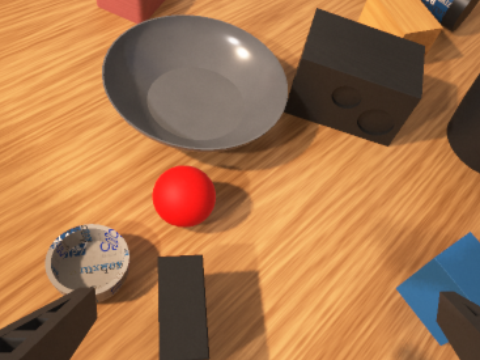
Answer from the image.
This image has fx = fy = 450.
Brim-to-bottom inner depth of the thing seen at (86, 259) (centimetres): 1.6
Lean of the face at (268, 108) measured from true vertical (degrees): 48
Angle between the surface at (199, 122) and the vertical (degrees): 90
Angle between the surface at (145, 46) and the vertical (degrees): 46
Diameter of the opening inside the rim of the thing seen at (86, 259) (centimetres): 4.1
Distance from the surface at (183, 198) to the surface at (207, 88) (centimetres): 13.3
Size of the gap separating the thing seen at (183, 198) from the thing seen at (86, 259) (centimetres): 2.8
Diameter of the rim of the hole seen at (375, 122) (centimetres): 3.2
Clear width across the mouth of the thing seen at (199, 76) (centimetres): 13.9
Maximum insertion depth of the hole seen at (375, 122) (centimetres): 0.4
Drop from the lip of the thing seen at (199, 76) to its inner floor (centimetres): 2.9
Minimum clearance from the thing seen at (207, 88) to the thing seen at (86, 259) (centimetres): 6.8
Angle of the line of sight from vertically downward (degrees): 34
